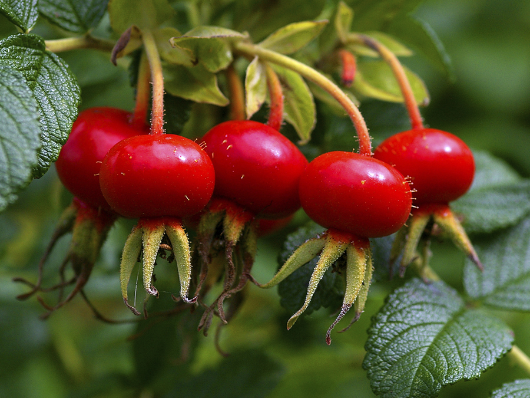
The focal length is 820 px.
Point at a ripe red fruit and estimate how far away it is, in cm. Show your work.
Location: (157, 176)
Edges: (99, 176), (214, 177)
Apparent size = √((214 - 99)² + (177 - 176)²) = 115 px
Actual size ≈ 2.3 cm
Distance = focal length × actual size / apparent size = 820 × 2.3 / 115 = 16.4 cm
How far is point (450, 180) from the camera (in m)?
0.18
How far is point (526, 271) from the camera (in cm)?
21.9
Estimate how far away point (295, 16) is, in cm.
21.6
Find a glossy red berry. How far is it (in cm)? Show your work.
Location: (355, 194)
Edges: (301, 179), (409, 210)
Apparent size = √((409 - 301)² + (210 - 179)²) = 112 px
Actual size ≈ 2.3 cm
Distance = focal length × actual size / apparent size = 820 × 2.3 / 112 = 16.8 cm
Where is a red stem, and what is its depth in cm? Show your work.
Location: (156, 82)
Edges: (148, 29), (159, 133)
Apparent size = √((159 - 148)² + (133 - 29)²) = 105 px
Actual size ≈ 2.3 cm
Distance = focal length × actual size / apparent size = 820 × 2.3 / 105 = 18.0 cm
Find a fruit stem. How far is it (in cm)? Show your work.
Location: (317, 81)
Edges: (238, 41), (370, 141)
Apparent size = √((370 - 238)² + (141 - 41)²) = 166 px
Actual size ≈ 3.8 cm
Distance = focal length × actual size / apparent size = 820 × 3.8 / 166 = 18.8 cm
